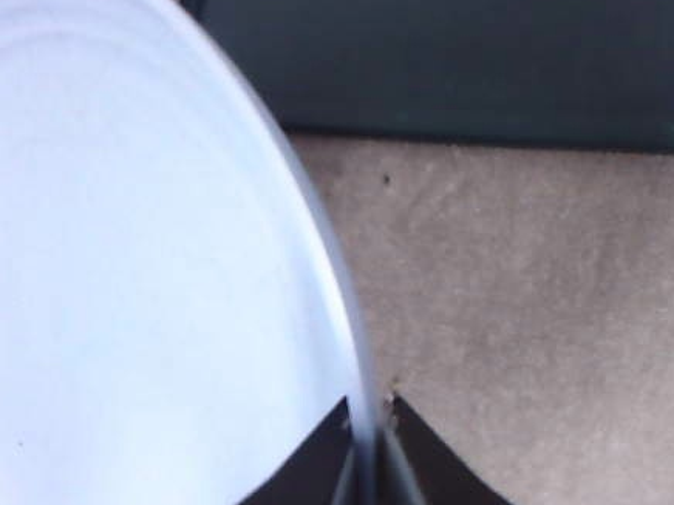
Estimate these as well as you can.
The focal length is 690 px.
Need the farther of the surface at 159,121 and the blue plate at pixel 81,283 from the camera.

The blue plate at pixel 81,283 is further away.

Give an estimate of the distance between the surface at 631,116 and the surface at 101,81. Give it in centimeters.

About 20.4 cm apart.

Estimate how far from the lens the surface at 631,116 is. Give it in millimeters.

Looks like 272 mm.

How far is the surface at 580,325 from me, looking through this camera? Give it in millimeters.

It's about 267 mm away.

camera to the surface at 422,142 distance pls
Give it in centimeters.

I'd say 30.6 cm.

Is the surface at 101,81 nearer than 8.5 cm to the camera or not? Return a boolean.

false

